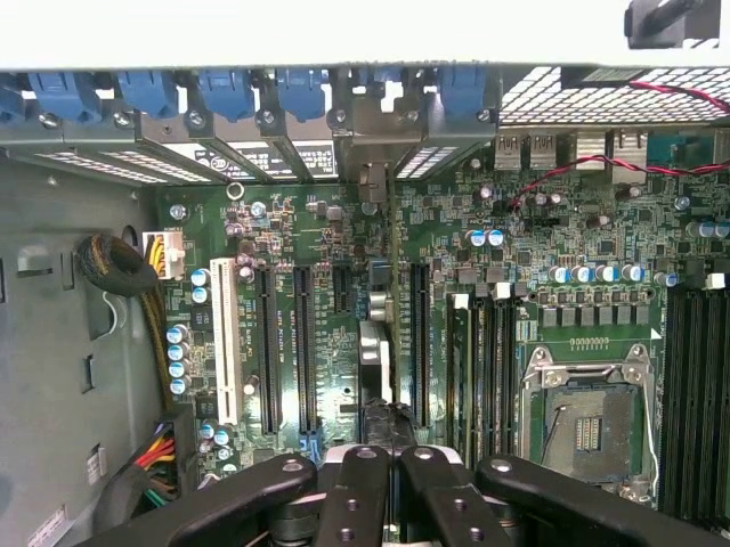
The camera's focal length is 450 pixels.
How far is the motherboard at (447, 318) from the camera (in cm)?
24.7
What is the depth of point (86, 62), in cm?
8.4
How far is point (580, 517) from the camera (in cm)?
8.4
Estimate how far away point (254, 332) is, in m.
0.240
